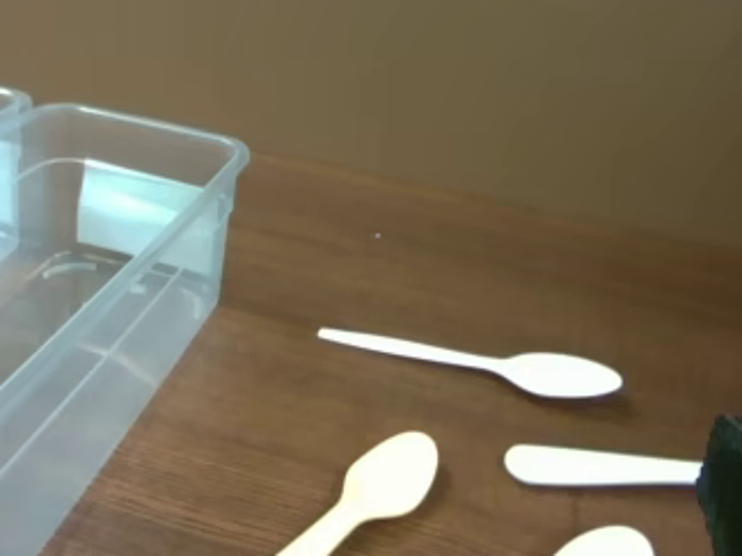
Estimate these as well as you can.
How far in front of the end effector tip, along its axis, is the white spoon @ (x=390, y=474)?

176mm

Say the move that gets the fingers lined up with the white spoon @ (x=390, y=474).

right: 21mm, down: 190mm

